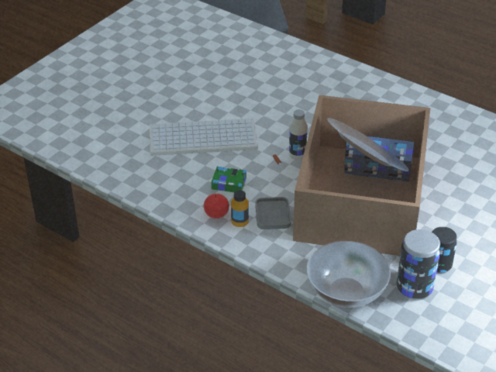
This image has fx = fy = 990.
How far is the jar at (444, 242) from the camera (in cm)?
247.5
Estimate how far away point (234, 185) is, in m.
2.633
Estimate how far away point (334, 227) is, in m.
2.451
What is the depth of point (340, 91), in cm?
299.7
